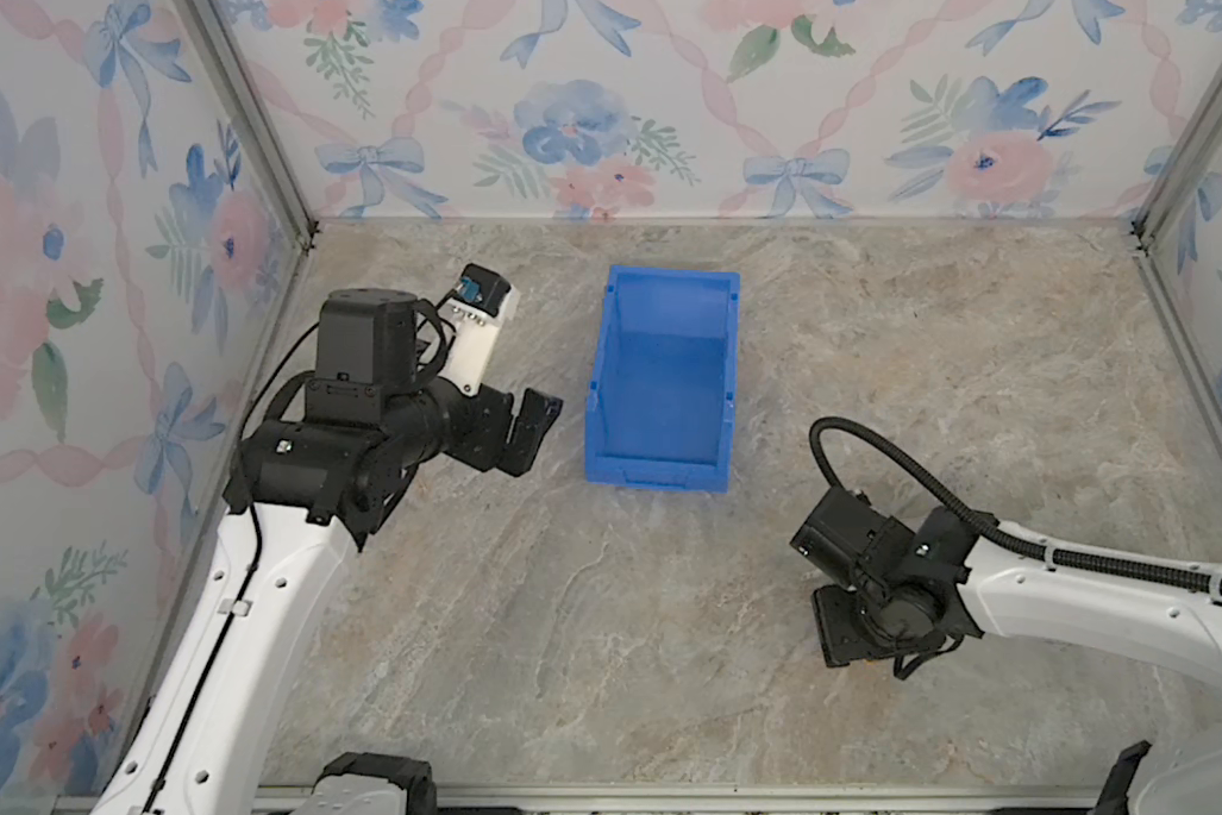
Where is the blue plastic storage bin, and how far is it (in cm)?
(678, 331), 110.8 cm
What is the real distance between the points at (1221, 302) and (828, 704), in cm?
71.1
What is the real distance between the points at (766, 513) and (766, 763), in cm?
24.7
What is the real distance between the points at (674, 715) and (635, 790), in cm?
7.1
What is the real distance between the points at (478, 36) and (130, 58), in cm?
35.6
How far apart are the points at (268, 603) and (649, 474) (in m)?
0.51
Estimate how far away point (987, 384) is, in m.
1.07
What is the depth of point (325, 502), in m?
0.49
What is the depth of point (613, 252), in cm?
119.7
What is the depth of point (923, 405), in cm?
104.8
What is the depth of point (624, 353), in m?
1.09
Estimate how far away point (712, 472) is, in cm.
92.3
